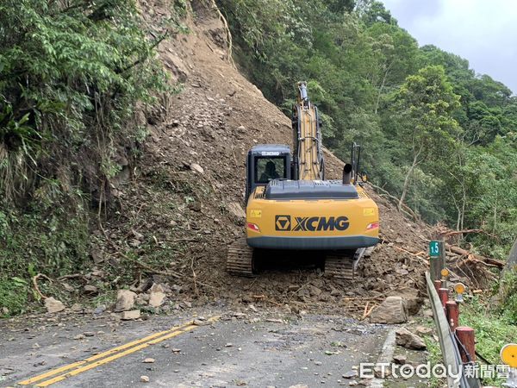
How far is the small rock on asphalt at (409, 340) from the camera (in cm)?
610.5
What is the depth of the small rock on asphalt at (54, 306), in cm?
840.6
